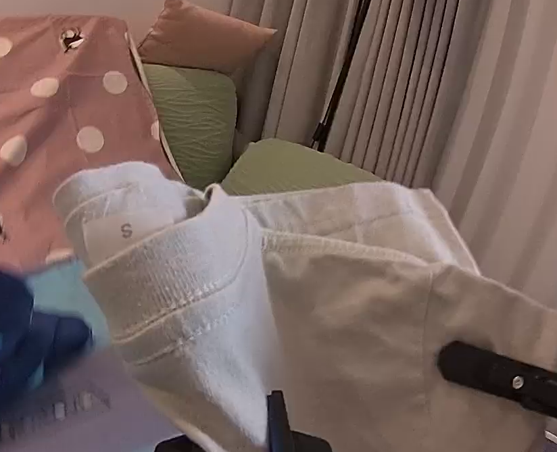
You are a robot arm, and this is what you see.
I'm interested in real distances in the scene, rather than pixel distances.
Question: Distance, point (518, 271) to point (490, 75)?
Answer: around 20.4 inches

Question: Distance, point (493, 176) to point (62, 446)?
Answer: around 42.7 inches

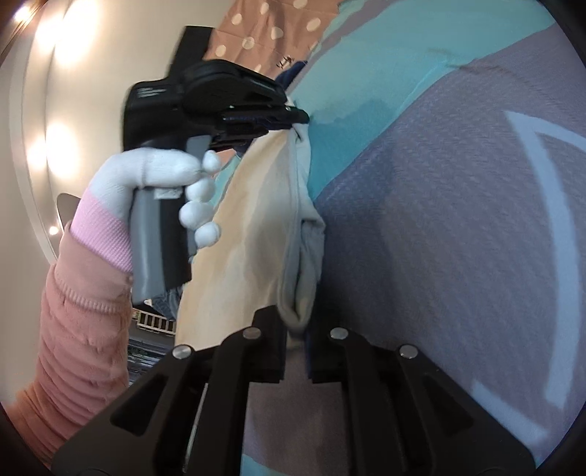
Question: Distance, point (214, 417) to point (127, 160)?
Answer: around 5.2 inches

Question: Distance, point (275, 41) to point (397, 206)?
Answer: around 37.9 inches

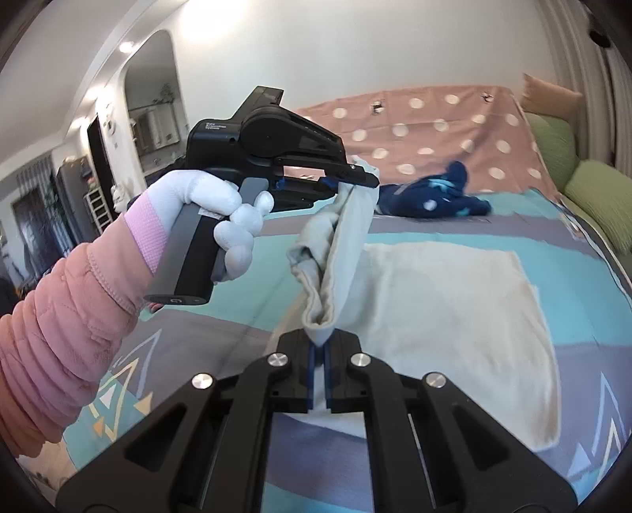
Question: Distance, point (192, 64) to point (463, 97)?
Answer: around 76.0 inches

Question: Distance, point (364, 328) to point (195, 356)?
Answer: around 8.2 inches

